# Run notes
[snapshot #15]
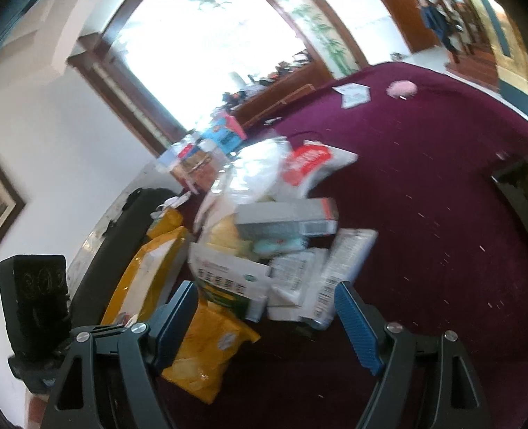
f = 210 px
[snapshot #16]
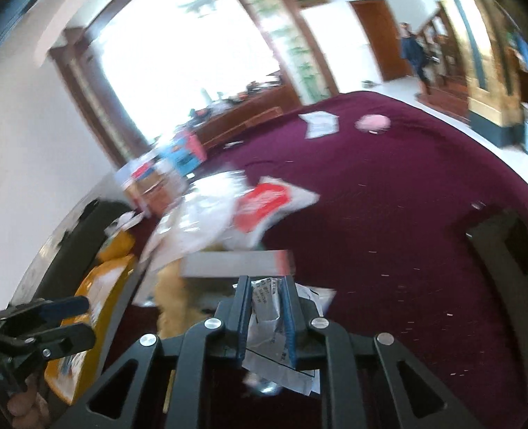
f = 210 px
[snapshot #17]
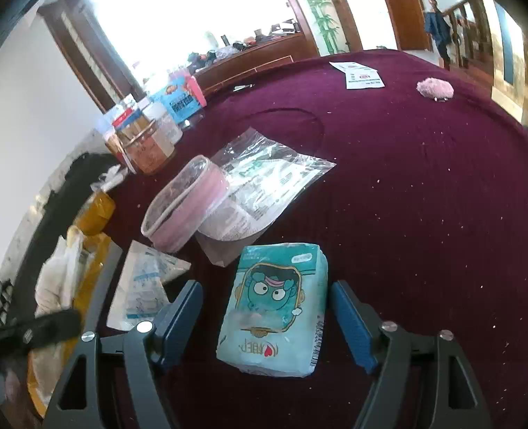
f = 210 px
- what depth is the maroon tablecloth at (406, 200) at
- 0.135 m
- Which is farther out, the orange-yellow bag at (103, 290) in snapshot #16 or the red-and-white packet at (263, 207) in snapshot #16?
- the orange-yellow bag
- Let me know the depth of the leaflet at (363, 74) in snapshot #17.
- 0.328 m
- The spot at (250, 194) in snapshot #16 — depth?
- 0.233 m
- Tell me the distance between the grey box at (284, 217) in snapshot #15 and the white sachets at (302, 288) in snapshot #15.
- 0.066 m
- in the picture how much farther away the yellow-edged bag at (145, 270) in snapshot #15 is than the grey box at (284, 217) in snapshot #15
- 0.263 m
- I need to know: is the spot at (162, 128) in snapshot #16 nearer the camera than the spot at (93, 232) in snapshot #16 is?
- nope
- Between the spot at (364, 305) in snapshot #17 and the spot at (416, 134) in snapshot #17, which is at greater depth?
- the spot at (416, 134) in snapshot #17
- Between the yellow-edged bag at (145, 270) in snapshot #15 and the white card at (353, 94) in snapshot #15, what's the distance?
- 0.685 m
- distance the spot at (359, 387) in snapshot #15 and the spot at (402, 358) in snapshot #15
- 0.076 m
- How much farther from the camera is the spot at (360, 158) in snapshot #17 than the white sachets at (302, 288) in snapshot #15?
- 0.028 m
